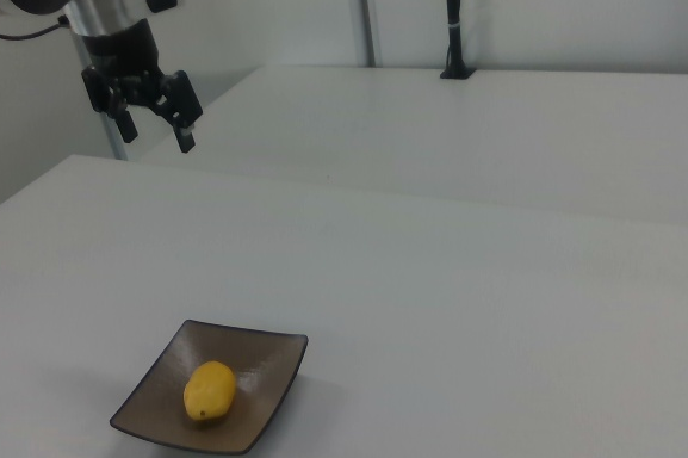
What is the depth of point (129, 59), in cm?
80.3
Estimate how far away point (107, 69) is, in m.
0.810
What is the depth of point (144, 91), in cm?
84.4
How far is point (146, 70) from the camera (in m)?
0.820
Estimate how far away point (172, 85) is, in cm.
81.5
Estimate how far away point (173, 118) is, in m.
0.852
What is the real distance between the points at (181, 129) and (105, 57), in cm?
12.1
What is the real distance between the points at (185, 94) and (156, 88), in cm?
3.4
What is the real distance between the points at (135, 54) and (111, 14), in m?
0.054
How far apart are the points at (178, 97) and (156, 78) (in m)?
0.038
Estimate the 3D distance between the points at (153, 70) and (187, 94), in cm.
4.7
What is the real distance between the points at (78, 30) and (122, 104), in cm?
12.5
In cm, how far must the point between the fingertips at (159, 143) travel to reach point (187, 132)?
6.2
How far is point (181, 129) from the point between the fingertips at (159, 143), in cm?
6.3
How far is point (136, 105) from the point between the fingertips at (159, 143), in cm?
6.4
